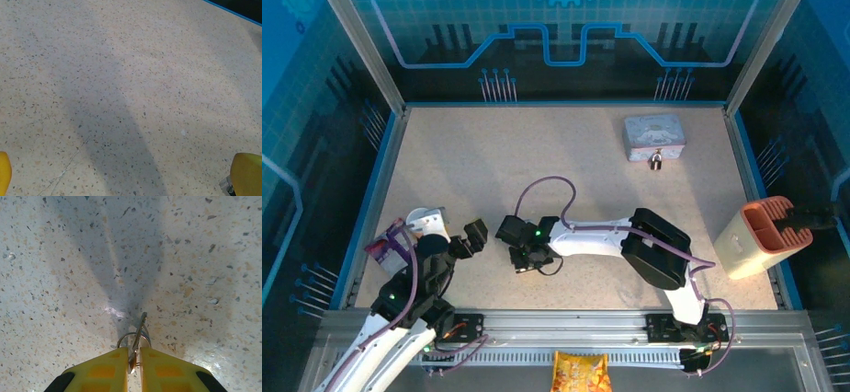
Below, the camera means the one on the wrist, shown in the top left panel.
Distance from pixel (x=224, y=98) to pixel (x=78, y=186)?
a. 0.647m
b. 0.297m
b

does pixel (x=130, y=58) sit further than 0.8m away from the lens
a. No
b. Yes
a

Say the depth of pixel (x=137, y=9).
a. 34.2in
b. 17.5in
b

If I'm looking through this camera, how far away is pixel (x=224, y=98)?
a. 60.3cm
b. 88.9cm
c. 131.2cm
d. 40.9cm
d

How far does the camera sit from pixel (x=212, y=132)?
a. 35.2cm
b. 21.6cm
a

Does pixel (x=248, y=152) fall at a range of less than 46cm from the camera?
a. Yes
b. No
a

